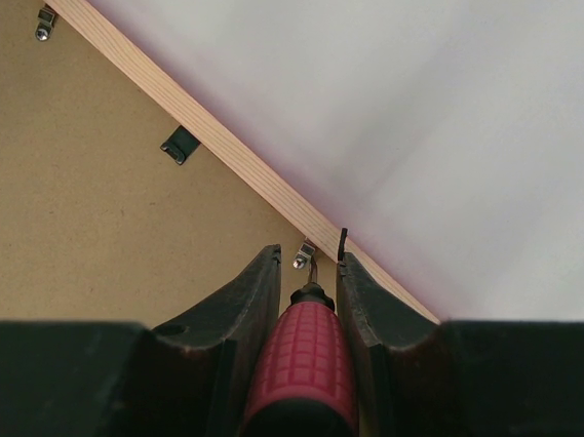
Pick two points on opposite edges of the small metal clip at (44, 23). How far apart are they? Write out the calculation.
Physical span ≈ 1.8 cm
Opposite edges: (39, 40), (50, 8)
Apparent span = √((50 − 39)² + (40 − 8)²) = 34 px
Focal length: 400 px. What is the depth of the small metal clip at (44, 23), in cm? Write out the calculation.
Depth = focal length × physical span ÷ apparent span = 400 × 1.8 ÷ 34 = 21.2 cm
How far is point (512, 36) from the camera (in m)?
0.23
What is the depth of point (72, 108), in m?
0.21
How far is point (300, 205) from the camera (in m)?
0.21
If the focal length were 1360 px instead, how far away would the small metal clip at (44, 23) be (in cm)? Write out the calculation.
Depth = focal length × physical span ÷ apparent span = 1360 × 1.8 ÷ 34 = 72.0 cm
